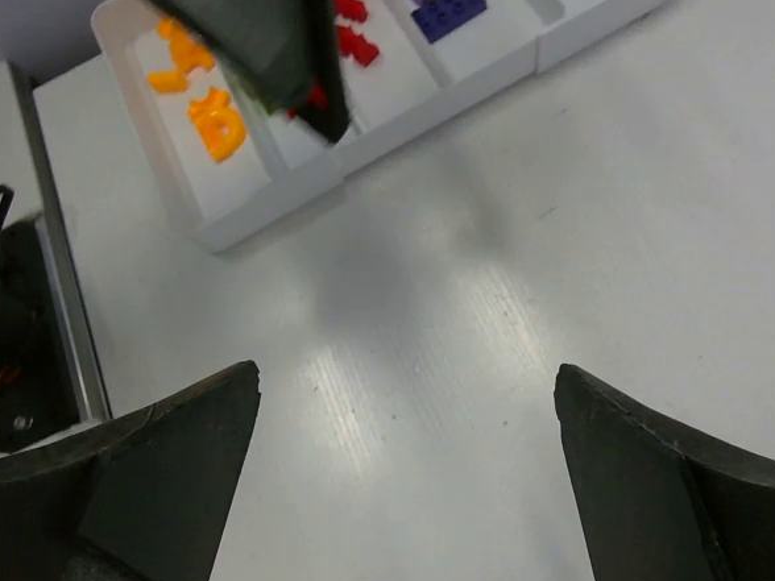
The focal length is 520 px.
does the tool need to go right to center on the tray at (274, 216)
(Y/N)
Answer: N
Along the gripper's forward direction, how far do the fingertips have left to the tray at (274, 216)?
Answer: approx. 9.7 inches
